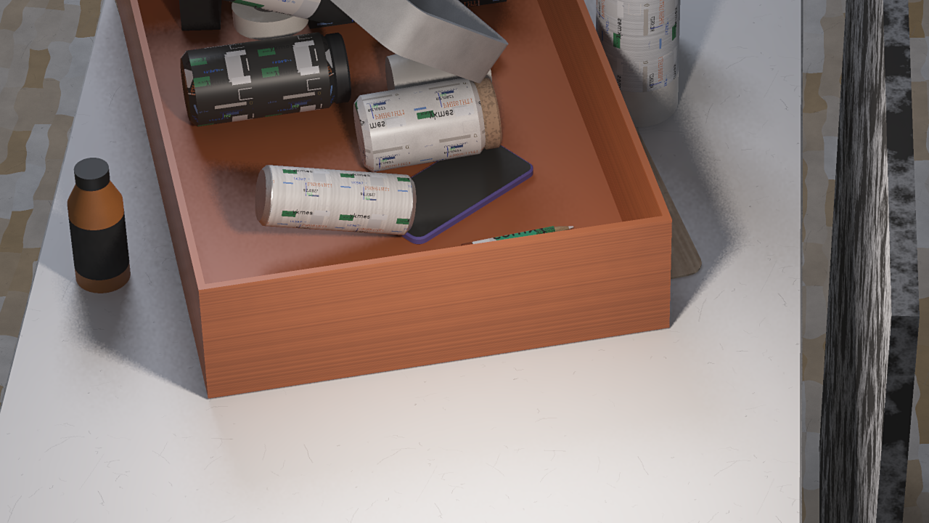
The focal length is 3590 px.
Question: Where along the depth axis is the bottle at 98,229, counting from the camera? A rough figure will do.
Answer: It's roughly 3.1 m from the lens.

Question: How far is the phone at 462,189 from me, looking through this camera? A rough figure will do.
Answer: Close to 3.2 m.

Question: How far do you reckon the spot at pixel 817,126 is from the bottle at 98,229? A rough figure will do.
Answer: About 1.7 m apart.

